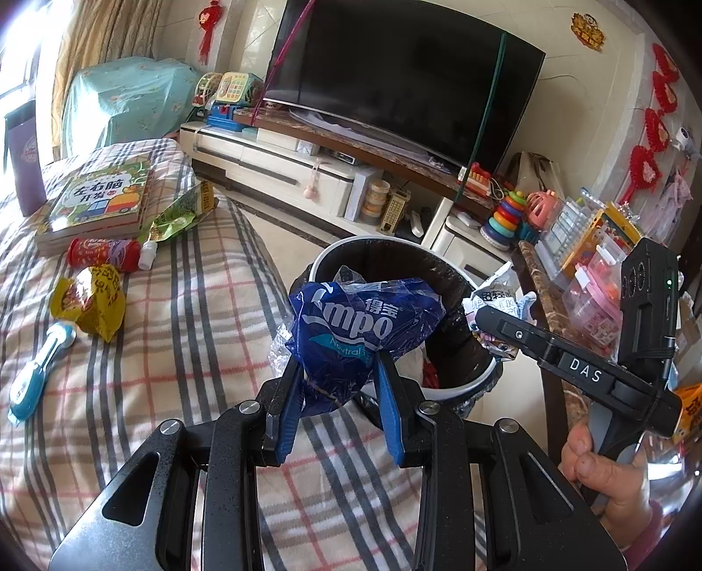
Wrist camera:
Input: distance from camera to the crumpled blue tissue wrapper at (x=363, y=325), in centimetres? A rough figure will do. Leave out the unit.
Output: 11
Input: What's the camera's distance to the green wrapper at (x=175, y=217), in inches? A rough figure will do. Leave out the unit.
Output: 10
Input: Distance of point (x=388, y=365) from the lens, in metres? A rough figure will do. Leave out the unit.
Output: 0.10
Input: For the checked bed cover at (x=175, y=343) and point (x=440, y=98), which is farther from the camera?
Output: point (x=440, y=98)
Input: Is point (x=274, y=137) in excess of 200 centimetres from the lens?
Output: No.
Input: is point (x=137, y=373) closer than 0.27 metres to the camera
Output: Yes.
